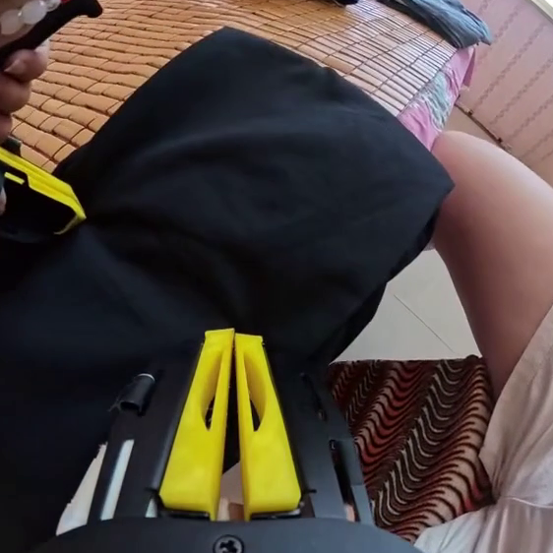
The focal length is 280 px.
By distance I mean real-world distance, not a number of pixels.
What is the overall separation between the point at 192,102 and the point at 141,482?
0.851 ft

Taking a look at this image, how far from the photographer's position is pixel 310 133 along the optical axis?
0.673ft

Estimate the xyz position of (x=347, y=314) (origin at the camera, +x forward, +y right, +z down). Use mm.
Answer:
(171, 45, 23)

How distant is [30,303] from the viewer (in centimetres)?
13.6

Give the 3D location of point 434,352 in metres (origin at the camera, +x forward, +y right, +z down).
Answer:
(0.783, 0.507, 0.218)

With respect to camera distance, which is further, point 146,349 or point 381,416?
point 381,416

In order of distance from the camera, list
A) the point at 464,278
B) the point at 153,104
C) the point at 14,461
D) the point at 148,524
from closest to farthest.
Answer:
1. the point at 148,524
2. the point at 14,461
3. the point at 153,104
4. the point at 464,278

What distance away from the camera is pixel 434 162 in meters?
0.23

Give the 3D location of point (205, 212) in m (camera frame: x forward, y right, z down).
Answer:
(0.175, -0.045, -0.043)

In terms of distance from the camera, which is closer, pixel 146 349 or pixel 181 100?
pixel 146 349

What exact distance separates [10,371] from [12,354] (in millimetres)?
11

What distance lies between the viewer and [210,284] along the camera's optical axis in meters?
0.16

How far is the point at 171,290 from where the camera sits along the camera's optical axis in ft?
0.51

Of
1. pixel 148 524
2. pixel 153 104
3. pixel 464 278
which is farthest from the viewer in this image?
pixel 464 278

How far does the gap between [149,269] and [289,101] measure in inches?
7.21

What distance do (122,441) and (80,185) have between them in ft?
0.64

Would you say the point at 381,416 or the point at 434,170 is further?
the point at 381,416

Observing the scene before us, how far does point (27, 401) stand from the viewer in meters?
0.11

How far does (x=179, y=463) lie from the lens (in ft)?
0.19

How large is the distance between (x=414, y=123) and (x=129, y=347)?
1.230 feet

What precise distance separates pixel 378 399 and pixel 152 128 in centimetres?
40.8

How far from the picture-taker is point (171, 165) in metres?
0.18

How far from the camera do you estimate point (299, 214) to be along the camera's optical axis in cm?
18.2
